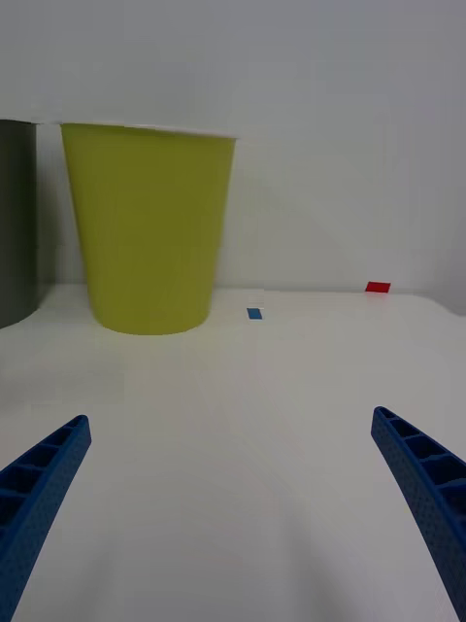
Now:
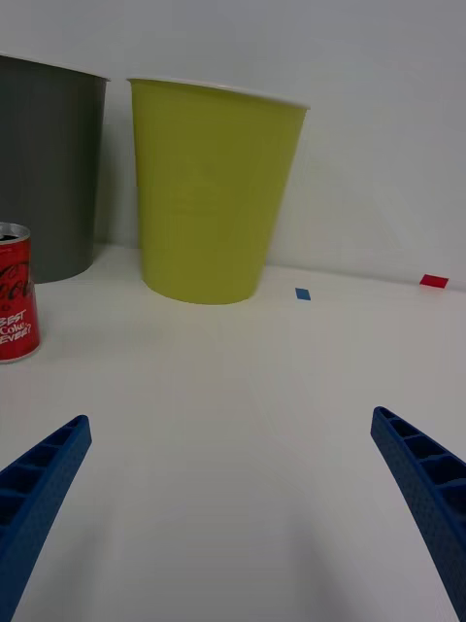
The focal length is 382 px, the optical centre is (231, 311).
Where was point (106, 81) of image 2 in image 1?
[35, 125]
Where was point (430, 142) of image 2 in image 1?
[356, 160]
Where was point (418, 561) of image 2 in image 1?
[377, 566]
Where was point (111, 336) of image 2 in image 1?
[62, 380]
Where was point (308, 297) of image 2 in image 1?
[260, 317]
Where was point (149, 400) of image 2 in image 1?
[104, 442]
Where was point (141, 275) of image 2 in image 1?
[91, 312]
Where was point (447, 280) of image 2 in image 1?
[389, 285]
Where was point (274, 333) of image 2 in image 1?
[228, 357]
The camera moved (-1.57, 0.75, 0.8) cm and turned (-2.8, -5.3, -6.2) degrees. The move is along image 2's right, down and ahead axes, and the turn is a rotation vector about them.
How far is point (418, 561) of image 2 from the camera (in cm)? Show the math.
In image 1: (377, 566)
Lens distortion: small
With the camera's turn undone = (377, 566) rotated by (2.8, 5.3, 6.2) degrees = (385, 565)
Shift in x = 385 - 418 = -33 px
Pixels from centre = 385 - 231 = 154 px
Depth = (focal length * move right - pixels from centre * move ahead) / shift = (382 * (-1.57) - 154 * 0.8) / (-33) = (-599.74 - 123.2) / (-33) = -722.94 / (-33) = 21.9 cm
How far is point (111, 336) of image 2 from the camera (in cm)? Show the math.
In image 1: (62, 380)
Lens distortion: small
With the camera's turn undone = (62, 380) rotated by (2.8, 5.3, 6.2) degrees = (98, 343)
Shift in x = 98 - 111 = -13 px
Pixels from centre = 98 - 231 = -133 px
Depth = (focal length * move right - pixels from centre * move ahead) / shift = (382 * (-1.57) - (-133) * 0.8) / (-13) = (-599.74 - (-106.4)) / (-13) = -493.34 / (-13) = 37.9 cm
